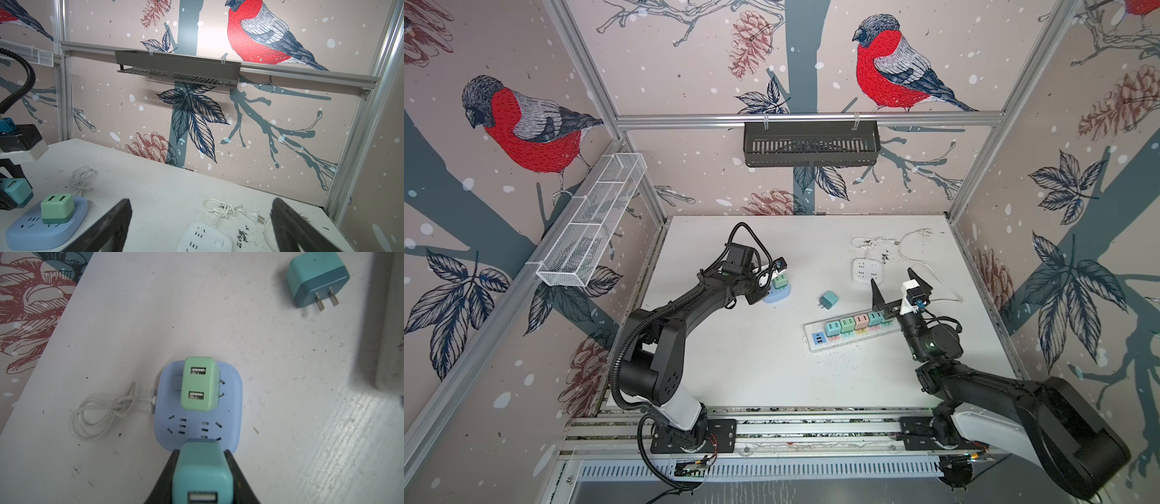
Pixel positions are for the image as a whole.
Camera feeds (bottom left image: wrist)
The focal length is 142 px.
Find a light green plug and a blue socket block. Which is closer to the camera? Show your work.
Light green plug: pixel (199, 384), depth ≈ 10.9 cm
Blue socket block: pixel (197, 424), depth ≈ 15.1 cm
Compare the depths: 10.9 < 15.1
Closer to the camera: light green plug
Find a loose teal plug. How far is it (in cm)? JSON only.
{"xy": [317, 280], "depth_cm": 14.4}
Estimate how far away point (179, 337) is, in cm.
20.9
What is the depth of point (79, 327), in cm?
27.5
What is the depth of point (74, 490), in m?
0.22
